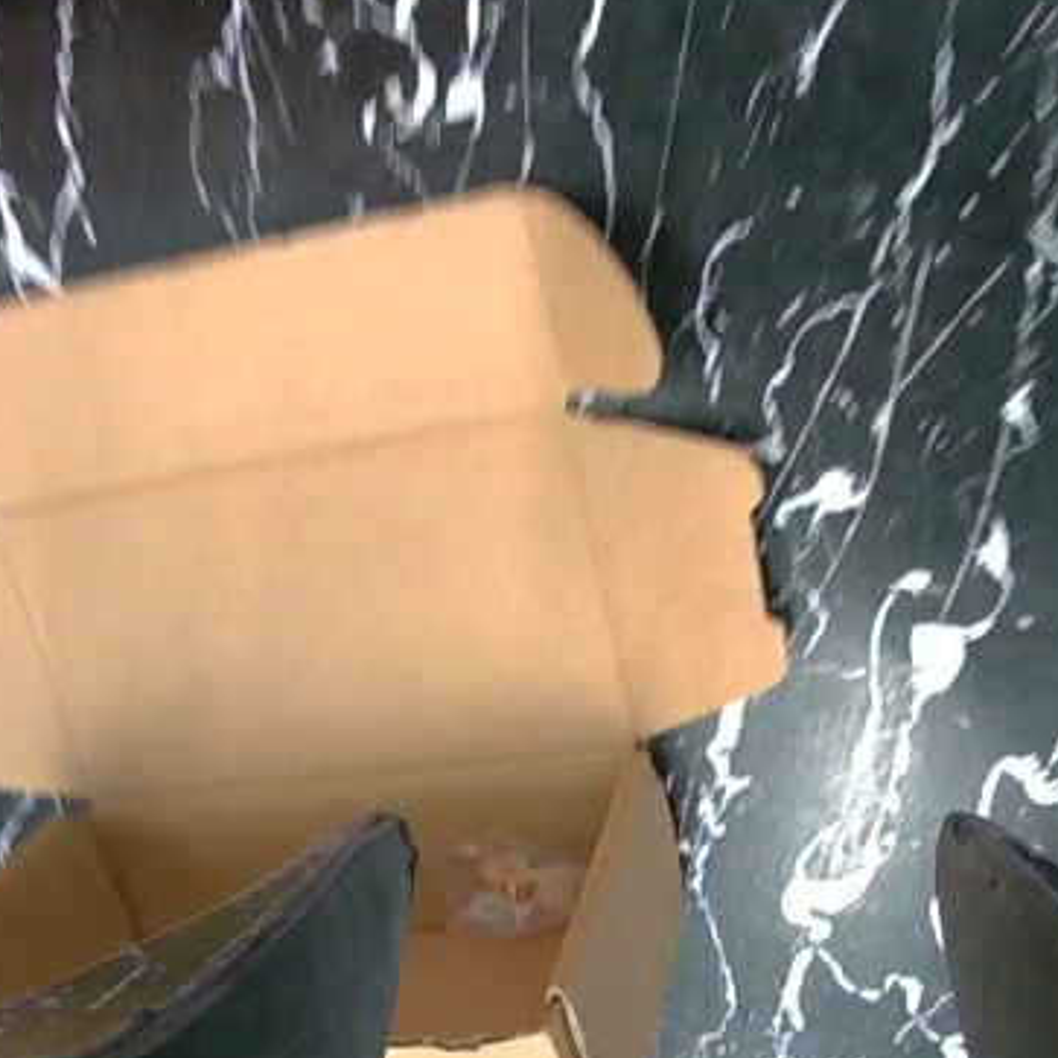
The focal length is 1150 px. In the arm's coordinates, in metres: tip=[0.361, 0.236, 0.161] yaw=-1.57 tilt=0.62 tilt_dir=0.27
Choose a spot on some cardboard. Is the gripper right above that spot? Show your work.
Cardboard: at (301, 563)
Spot straight below the gripper: (797, 615)
Gap right in the image ~ -0.132 m
Gap up in the image ~ 0.011 m
Image right, in the arm's axes = (cos(yaw), sin(yaw)) = (cos(-1.57), sin(-1.57)) = (0.001, -1.000)
Image up, in the arm's axes = (-sin(yaw), cos(yaw)) = (1.000, 0.001)
Move = gap right * image right + gap up * image up = -0.132 * (0.001, -1.000) + 0.011 * (1.000, 0.001) = (0.011, 0.132) m
Target = tip + move = (0.361, 0.236) + (0.011, 0.132) = (0.372, 0.368) m
Length of the move = sqrt(0.011**2 + 0.132**2) = 0.132 m
Lined up (within 0.02 m)? 0.132 >= 0.02, so no
